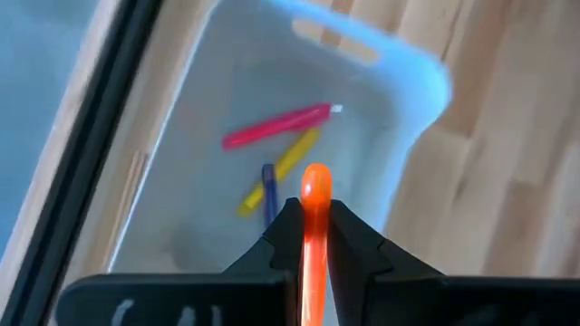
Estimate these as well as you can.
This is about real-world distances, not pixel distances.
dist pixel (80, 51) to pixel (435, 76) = 9.9 inches
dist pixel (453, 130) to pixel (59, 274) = 12.6 inches
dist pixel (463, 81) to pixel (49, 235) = 13.4 inches
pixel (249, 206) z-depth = 8.8 inches
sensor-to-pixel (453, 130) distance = 9.7 inches
